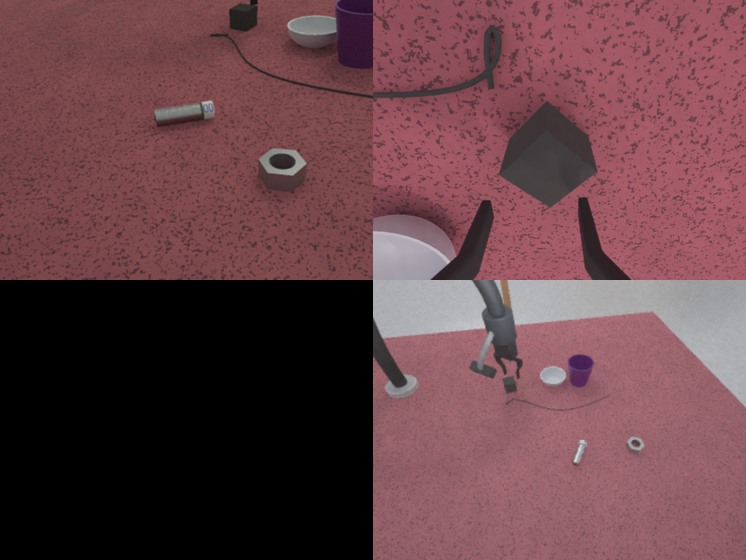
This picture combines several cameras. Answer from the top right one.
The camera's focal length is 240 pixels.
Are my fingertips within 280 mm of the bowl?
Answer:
yes
